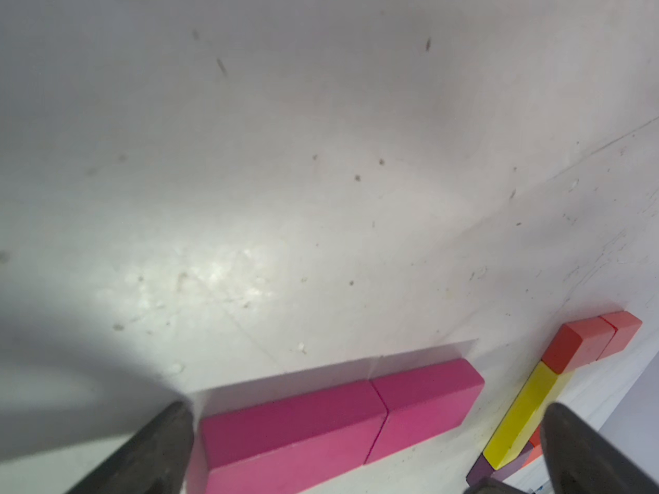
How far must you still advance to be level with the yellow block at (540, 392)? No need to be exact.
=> 104mm
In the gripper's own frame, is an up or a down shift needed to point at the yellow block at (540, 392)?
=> down
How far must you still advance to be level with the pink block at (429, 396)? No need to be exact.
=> 35mm
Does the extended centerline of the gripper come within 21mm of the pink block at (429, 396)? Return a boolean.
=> false
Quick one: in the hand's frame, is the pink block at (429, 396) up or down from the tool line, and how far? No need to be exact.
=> down 35mm
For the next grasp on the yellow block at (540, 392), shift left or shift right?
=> right
